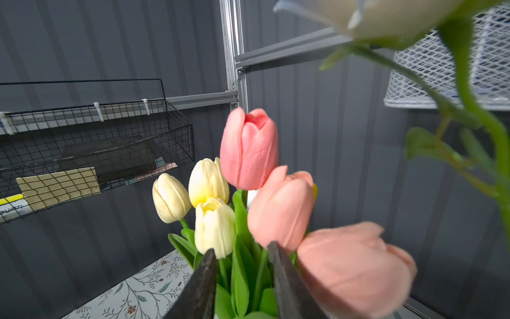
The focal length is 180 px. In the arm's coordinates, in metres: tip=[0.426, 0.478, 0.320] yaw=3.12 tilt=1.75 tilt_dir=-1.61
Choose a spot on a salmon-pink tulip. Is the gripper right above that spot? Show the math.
Salmon-pink tulip: at (248, 152)
Going straight down, the gripper lands at: (248, 258)
Gap right in the image ≈ 0.004 m
Gap up in the image ≈ 0.005 m
Image right, in the arm's axes = (cos(yaw), sin(yaw)) = (cos(3.12), sin(3.12)) = (-1.000, 0.022)
Image up, in the arm's axes = (-sin(yaw), cos(yaw)) = (-0.022, -1.000)
Move = gap right × image right + gap up × image up = 0.004 × (-1.000, 0.022) + 0.005 × (-0.022, -1.000) = (-0.004, -0.005) m
Target = tip + move = (0.426, 0.478) + (-0.004, -0.005) = (0.422, 0.473) m
Distance to move = √((-0.004)² + (-0.005)²) = 0.006 m
Lined up (within 0.02 m)? 0.006 < 0.02, so yes
